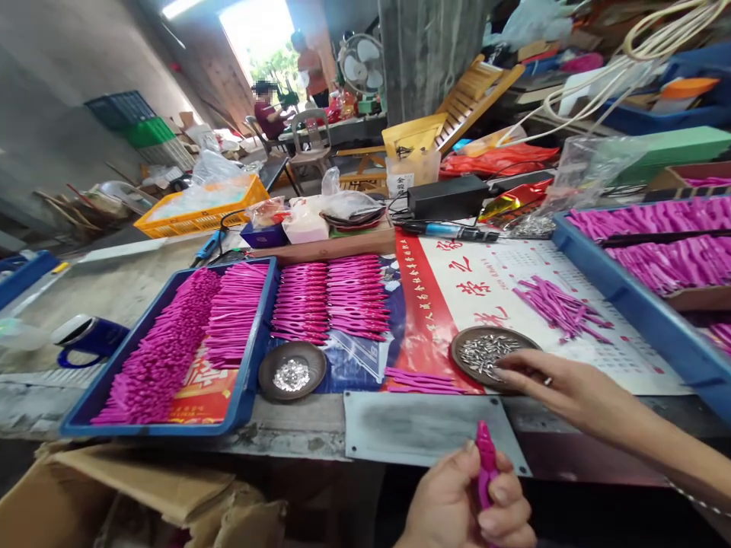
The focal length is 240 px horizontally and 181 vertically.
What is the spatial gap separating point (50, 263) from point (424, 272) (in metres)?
1.571

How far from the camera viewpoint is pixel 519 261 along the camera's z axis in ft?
1.759

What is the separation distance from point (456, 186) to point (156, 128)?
174.62 inches

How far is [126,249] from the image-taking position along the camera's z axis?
0.834 metres

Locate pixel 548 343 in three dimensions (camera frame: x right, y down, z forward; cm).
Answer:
(26.2, 13.6, 40.4)

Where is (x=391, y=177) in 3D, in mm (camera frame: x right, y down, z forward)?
(77, -407, 792)

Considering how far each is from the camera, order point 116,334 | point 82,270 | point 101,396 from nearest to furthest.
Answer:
point 101,396 < point 116,334 < point 82,270

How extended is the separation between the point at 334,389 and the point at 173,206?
3.634ft

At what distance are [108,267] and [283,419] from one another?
104.0 centimetres

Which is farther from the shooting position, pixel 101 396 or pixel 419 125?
pixel 419 125

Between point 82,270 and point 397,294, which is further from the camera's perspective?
point 82,270

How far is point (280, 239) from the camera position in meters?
0.514

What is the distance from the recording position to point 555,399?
0.844 ft

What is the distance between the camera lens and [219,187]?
945mm

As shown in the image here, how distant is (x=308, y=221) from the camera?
1.594ft

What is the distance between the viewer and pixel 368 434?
0.317 m

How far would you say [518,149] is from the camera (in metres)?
0.760

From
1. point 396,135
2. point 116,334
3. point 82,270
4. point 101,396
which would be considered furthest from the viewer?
point 82,270

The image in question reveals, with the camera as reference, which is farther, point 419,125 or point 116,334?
point 419,125

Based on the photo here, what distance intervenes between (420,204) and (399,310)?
0.361 m

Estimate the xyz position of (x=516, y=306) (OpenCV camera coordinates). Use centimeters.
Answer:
(24.9, 7.3, 45.4)

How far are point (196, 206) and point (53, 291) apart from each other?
68.5cm

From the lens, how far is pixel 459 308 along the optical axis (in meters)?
0.464
